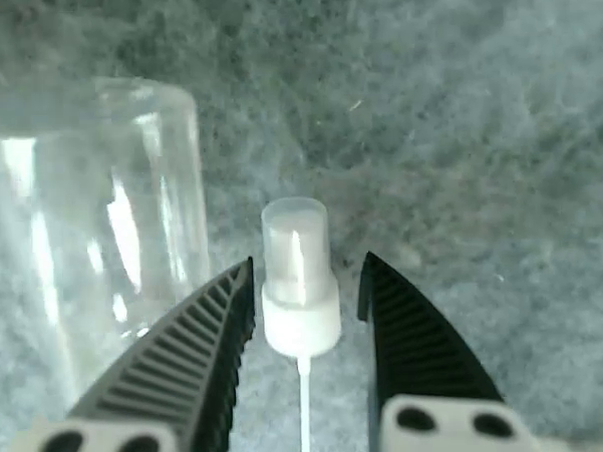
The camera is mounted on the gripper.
In this image, the depth of the surface at (176, 55) is roughly 4.7 in.
In this image, the depth of the surface at (215, 440) is roughly 3.3 in.
In this image, the depth of the surface at (128, 421) is roughly 3.1 in.
In this image, the depth of the surface at (359, 38) is roughly 4.7 in.
In this image, the depth of the surface at (532, 105) is roughly 5.0 in.
